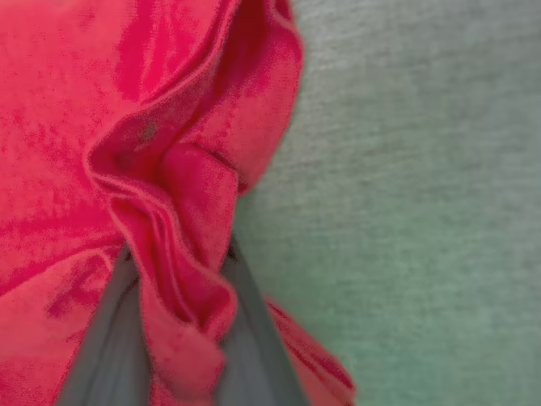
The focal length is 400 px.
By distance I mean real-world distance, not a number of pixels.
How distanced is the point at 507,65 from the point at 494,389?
2.81 inches

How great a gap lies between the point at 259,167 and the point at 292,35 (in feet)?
0.100

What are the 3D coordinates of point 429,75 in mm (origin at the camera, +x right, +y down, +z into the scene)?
(34, -28, 94)

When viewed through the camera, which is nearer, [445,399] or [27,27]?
[27,27]

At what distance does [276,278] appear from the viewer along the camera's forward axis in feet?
0.332

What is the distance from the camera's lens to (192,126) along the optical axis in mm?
85

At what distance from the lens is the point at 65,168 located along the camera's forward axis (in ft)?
0.285

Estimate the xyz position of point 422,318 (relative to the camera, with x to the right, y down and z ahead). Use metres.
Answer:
(0.033, 0.026, 0.101)

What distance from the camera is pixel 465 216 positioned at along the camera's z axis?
9.8cm

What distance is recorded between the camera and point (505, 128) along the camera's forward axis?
0.096 meters

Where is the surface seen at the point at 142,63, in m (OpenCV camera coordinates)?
(-0.028, -0.031, 0.083)

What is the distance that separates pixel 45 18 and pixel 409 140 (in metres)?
0.088

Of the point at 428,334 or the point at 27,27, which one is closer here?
the point at 27,27

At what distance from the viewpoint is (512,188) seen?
0.097m

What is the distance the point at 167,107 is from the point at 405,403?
90mm

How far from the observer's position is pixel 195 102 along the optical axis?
0.082m

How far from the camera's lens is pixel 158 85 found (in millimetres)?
79

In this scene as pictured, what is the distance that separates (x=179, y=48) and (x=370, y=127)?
4.6 centimetres

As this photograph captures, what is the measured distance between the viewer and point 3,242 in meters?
0.091

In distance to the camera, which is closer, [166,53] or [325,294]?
[166,53]

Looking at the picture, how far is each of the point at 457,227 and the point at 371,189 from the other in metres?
0.020
